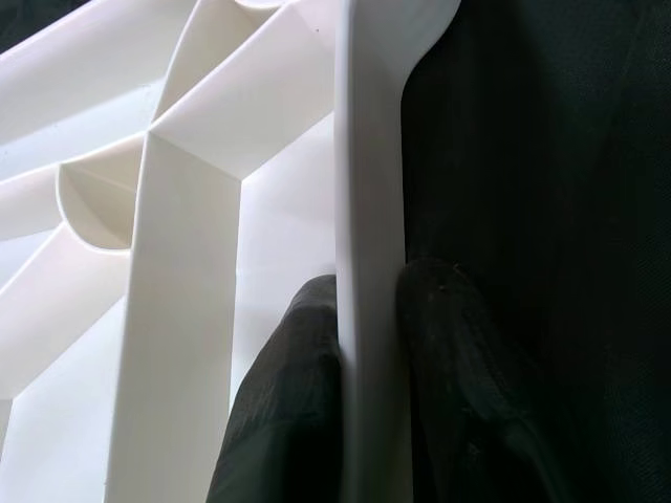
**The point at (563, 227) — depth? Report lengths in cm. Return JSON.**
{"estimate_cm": 9.2}

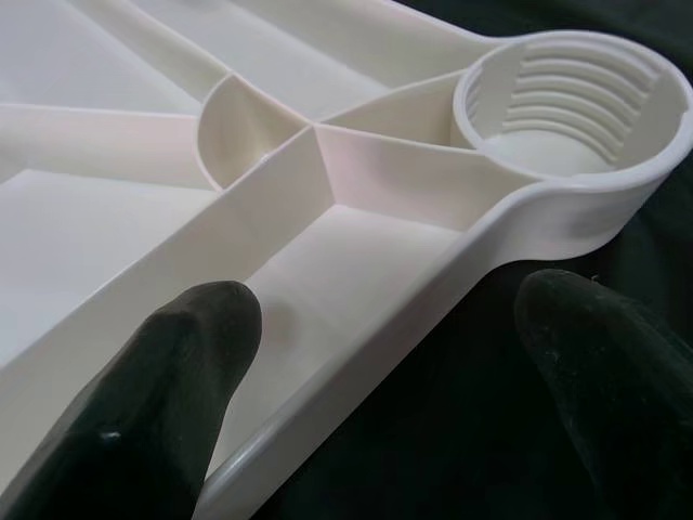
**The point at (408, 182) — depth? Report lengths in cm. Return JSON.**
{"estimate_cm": 13.7}

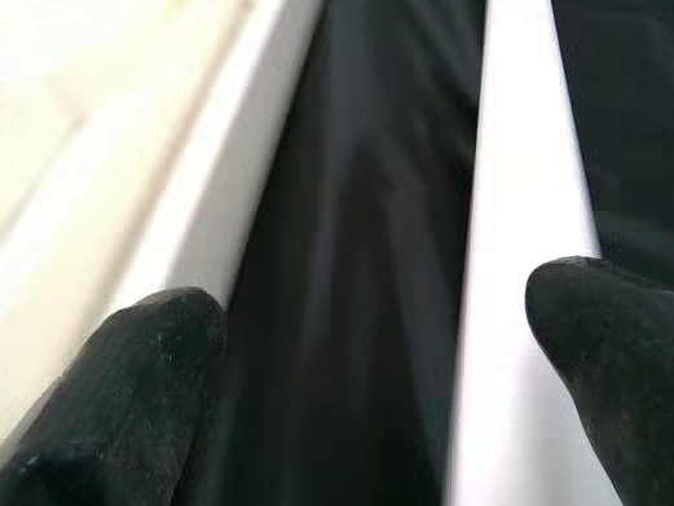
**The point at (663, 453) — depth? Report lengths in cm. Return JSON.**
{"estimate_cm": 6.6}

